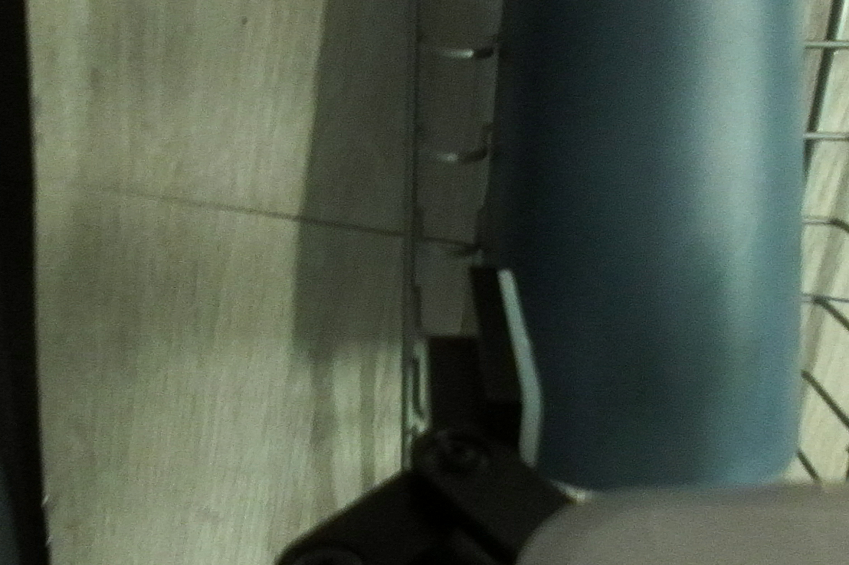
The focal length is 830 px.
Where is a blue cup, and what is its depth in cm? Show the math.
Location: (659, 169)
Endpoints: (491, 192), (802, 192)
Span in pixels = 802 - 491 = 311 px
Actual span ~ 7.5 cm
Distance = focal length * actual span / span in pixels = 830 * 7.5 / 311 = 20.0 cm
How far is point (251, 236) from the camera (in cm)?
29.1
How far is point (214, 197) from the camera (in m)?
0.287
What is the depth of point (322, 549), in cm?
9.7
